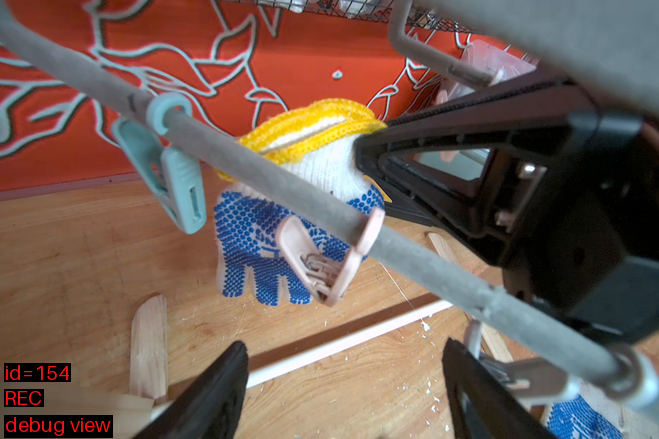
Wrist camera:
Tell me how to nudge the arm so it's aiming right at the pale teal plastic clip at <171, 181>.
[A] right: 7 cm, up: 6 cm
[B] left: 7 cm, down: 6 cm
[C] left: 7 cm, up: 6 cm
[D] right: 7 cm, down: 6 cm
[C] left: 7 cm, up: 6 cm
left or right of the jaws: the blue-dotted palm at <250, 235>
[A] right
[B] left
[B] left
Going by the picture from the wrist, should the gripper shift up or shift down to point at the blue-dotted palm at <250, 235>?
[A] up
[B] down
[A] up
